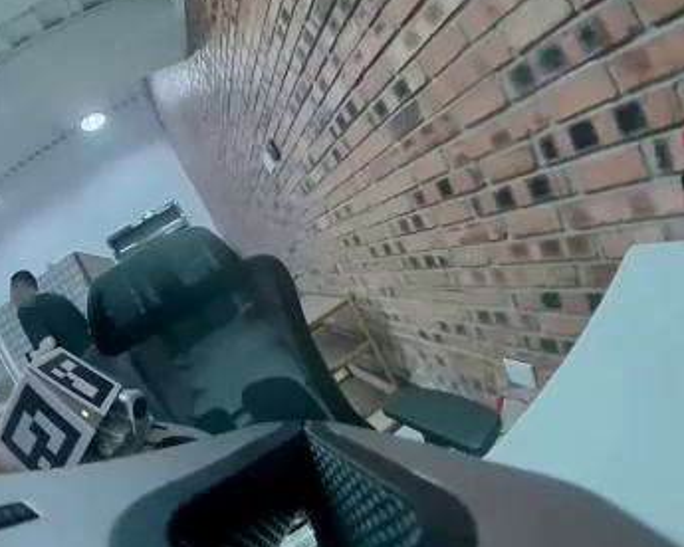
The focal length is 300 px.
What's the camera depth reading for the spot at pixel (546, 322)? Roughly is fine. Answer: 0.61 metres.
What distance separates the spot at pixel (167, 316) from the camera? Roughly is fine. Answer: 0.54 metres.
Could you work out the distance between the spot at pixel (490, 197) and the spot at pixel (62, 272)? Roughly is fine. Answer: 3.03 metres.
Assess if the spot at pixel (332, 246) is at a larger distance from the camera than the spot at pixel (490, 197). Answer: Yes.
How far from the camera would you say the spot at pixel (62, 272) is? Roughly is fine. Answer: 1.93 metres.
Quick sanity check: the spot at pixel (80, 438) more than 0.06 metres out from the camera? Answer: Yes.
